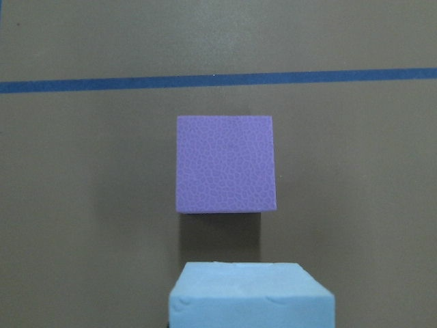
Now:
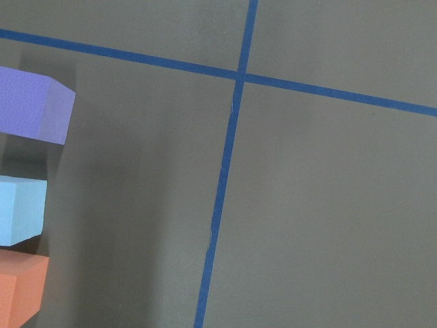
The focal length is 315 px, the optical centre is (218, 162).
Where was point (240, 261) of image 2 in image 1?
out of view
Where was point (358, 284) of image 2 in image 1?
out of view
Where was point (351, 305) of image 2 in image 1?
out of view
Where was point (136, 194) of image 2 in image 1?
[375, 261]
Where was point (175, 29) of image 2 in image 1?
[360, 31]
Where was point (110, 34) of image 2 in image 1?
[281, 54]
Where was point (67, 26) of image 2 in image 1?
[225, 56]
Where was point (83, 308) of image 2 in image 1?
out of view
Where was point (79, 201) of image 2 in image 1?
hidden
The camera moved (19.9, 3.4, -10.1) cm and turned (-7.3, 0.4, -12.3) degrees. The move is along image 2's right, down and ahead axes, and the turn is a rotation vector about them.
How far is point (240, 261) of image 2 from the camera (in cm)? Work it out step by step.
In image 1: out of view, so can't triangulate
Depth ≈ 36.3 cm
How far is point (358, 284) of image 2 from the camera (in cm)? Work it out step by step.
In image 1: out of view, so can't triangulate
Depth ≈ 37.0 cm
